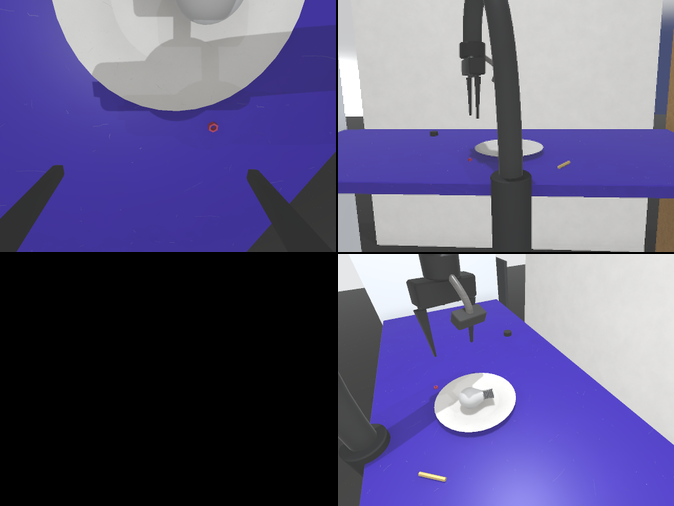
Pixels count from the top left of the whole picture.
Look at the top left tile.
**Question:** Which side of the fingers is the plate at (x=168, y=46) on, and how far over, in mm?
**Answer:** right: 11 mm

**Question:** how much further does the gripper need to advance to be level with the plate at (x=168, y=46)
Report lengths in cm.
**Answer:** 10.3 cm

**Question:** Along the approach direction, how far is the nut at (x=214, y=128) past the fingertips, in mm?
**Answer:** 111 mm

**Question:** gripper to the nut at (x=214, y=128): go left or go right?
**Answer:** right

